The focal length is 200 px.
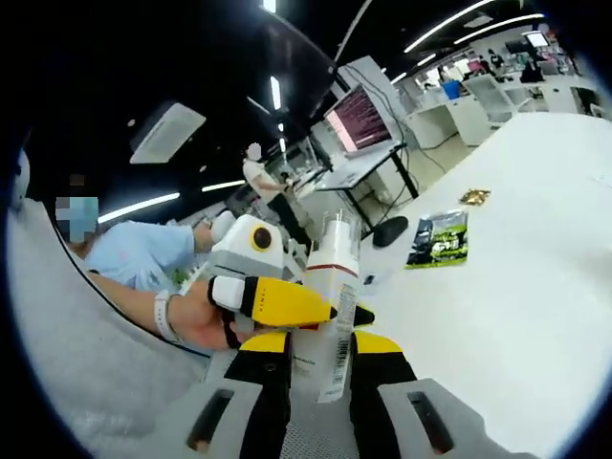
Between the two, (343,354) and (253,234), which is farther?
(253,234)

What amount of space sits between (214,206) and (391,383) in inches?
204.87

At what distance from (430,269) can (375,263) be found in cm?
13.0

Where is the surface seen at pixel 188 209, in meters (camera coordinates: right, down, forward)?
(-3.236, -0.748, 4.230)

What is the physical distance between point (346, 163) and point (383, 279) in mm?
593

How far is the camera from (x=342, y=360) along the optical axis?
0.100m

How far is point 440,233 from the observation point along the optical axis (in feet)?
1.095

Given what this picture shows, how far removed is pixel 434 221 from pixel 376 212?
1.850 meters

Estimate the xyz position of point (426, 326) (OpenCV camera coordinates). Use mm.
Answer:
(139, 113, 221)

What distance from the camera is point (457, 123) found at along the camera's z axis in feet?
6.189

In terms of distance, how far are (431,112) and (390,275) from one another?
11.639 feet

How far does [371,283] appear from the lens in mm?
363

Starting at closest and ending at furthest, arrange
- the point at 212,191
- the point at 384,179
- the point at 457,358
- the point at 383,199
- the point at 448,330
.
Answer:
1. the point at 457,358
2. the point at 448,330
3. the point at 384,179
4. the point at 383,199
5. the point at 212,191

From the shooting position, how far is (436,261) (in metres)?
0.293

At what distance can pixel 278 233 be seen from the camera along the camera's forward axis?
0.214 meters

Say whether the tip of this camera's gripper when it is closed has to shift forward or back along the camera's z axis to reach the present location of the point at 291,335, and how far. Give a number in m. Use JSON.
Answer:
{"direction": "back", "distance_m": 0.025}

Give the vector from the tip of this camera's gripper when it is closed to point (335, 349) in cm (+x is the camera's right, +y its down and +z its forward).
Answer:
(-0.3, 0.4, -3.0)

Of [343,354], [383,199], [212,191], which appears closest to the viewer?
[343,354]

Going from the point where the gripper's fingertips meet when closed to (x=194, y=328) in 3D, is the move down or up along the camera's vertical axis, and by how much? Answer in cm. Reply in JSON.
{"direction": "down", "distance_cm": 3.9}

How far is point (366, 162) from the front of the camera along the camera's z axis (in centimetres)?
63.3

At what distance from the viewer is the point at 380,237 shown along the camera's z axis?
1.451 feet

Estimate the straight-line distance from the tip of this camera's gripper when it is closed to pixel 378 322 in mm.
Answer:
184

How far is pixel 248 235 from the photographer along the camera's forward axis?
190 mm

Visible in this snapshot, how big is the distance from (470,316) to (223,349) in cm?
29.4

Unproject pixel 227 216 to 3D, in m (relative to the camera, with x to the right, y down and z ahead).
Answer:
(-0.099, -0.025, 0.201)

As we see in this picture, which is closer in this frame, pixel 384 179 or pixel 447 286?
pixel 447 286
